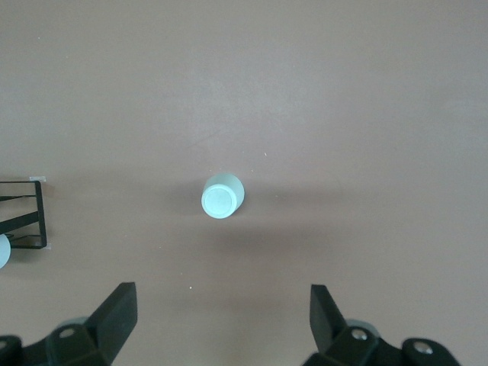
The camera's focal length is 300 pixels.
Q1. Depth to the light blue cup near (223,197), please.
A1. 46.6 cm

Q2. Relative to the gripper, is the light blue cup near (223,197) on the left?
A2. yes

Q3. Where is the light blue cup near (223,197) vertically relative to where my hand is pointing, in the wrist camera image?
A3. 0.3 cm up

